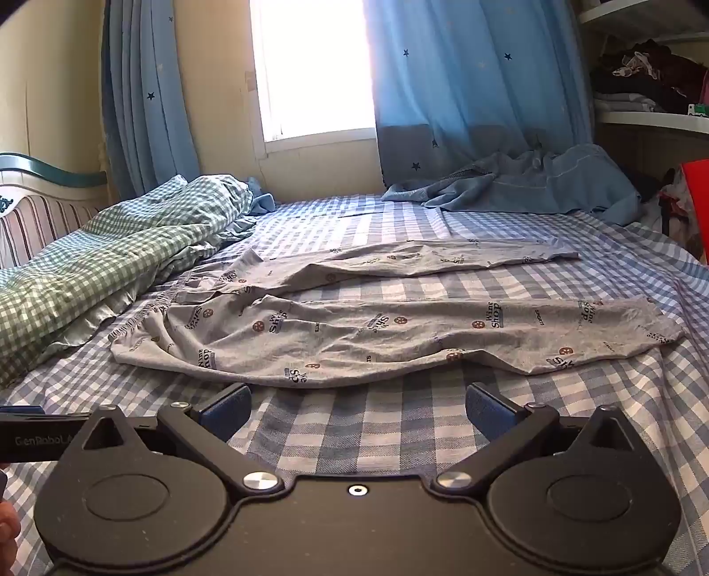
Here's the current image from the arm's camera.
Check: the spot at pixel column 289, row 34 nearer than 60 cm to camera?
=> No
Depth order question: does the grey printed cotton pants at column 377, row 328 come after the spot at pixel column 457, row 410 going away from the camera?
=> Yes
I need the actual distance from the spot at pixel column 289, row 34 to the grey printed cotton pants at column 377, row 328, not the on-screen one. [centimetres] A rough figure will do. Number only.
=> 140
Along the viewing direction, how far away is the spot at pixel column 160, row 88, in centimetres? A rough figure will do. Number only.
=> 99
I need to know which is nearer the camera, the spot at pixel column 228, row 244 or the spot at pixel column 422, row 54.
=> spot at pixel column 228, row 244
How far does the camera sit from the spot at pixel column 269, row 161, in centimetres? A rough figure will do. Number only.
=> 127
Compute the depth of the spot at pixel column 450, row 62 in camera coordinates. [centimetres] A rough figure will do. Number only.
=> 102
